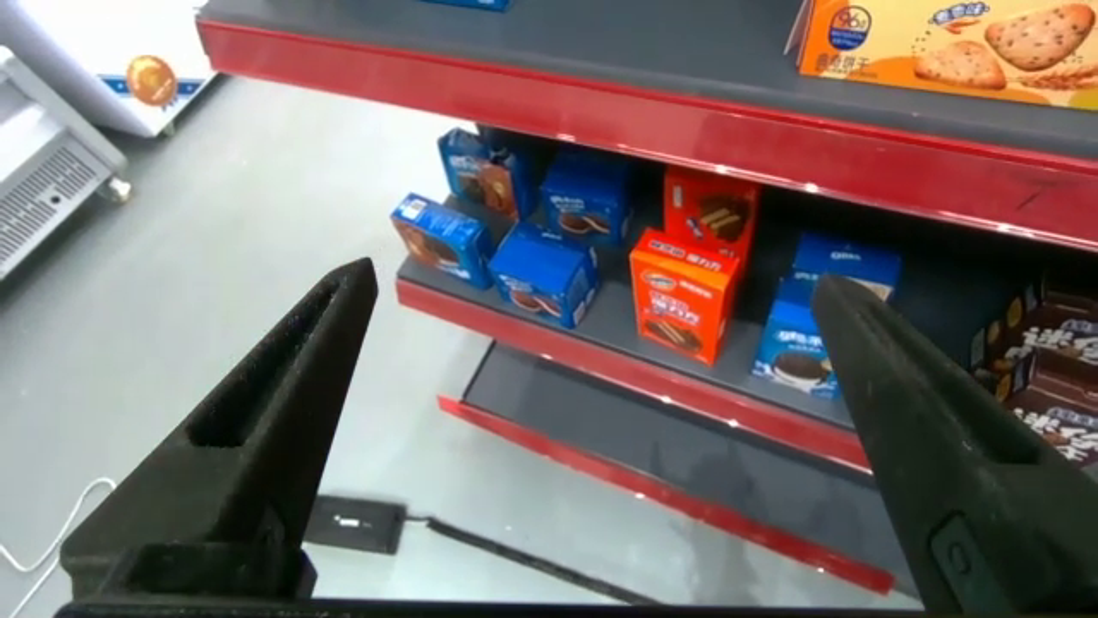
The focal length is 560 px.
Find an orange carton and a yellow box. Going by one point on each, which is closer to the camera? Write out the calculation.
Orange carton: at (711, 199), depth ≈ 62.4 cm
Yellow box: at (1007, 50), depth ≈ 26.1 cm
Comparison: 26.1 < 62.4
Closer to the camera: yellow box
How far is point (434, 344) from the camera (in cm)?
133.2
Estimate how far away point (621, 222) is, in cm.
76.5
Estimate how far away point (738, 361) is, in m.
0.679
